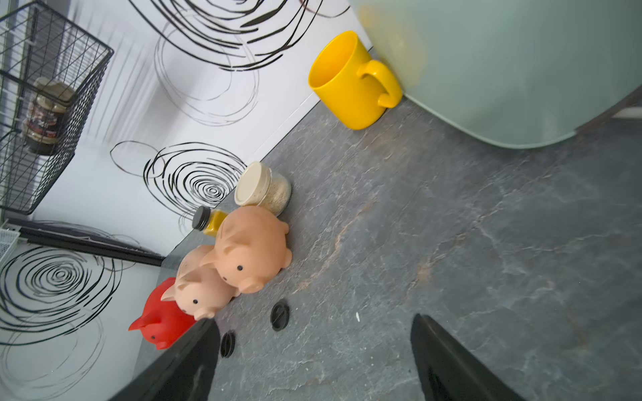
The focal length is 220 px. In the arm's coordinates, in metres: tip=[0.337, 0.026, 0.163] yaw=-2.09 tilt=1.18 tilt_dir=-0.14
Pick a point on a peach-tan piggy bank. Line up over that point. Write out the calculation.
Peach-tan piggy bank: pixel (250, 254)
Where the gripper would land: (437, 342)
Gap right in the image ≈ -0.184 m
Gap up in the image ≈ 0.095 m
Image right, in the arm's axes = (cos(yaw), sin(yaw)) = (cos(-2.09), sin(-2.09)) = (-0.496, -0.868)
Image up, in the arm's axes = (-sin(yaw), cos(yaw)) = (0.868, -0.496)
Move = gap right * image right + gap up * image up = -0.184 * (-0.496, -0.868) + 0.095 * (0.868, -0.496) = (0.174, 0.113) m
Target = tip + move = (0.337, 0.026) + (0.174, 0.113) = (0.511, 0.139) m
Length of the move = sqrt(0.174^2 + 0.113^2) = 0.207 m
Already lined up (within 0.02 m)? 0.207 >= 0.02, so no
